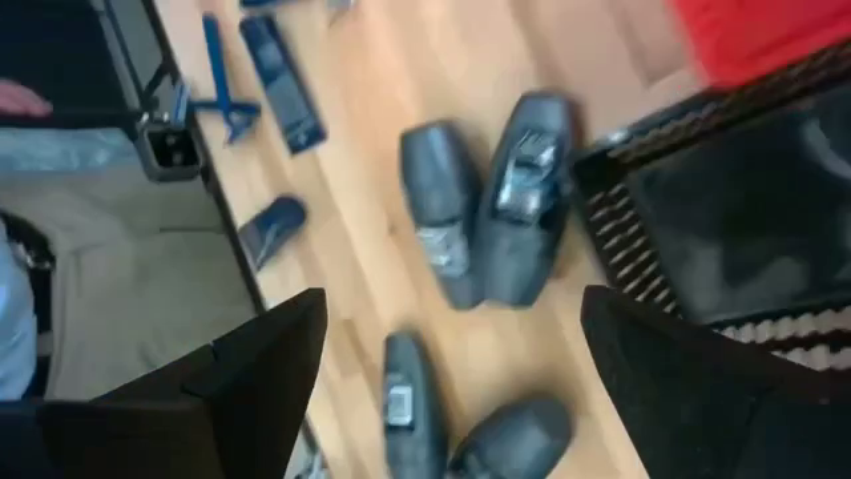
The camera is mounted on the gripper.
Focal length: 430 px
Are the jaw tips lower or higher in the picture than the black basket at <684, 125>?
Lower
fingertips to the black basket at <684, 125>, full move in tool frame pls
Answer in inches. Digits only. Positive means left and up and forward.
-3.5, 1.5, 2.9
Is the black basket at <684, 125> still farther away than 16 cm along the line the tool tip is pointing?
No
